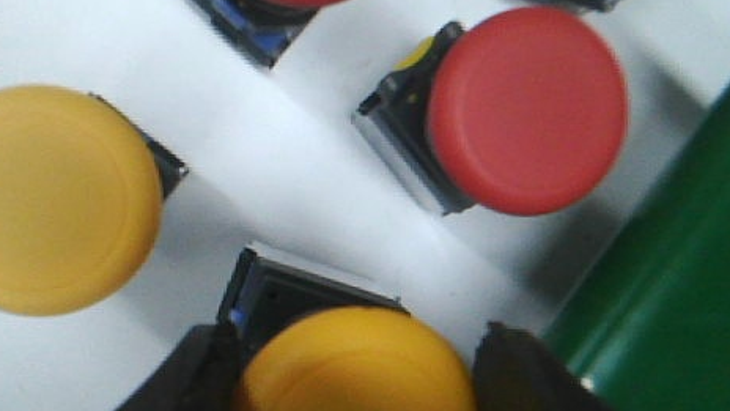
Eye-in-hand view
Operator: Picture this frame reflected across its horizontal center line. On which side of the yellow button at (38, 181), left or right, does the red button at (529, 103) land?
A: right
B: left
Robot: A
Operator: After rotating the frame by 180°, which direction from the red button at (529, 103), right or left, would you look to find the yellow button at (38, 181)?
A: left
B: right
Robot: B
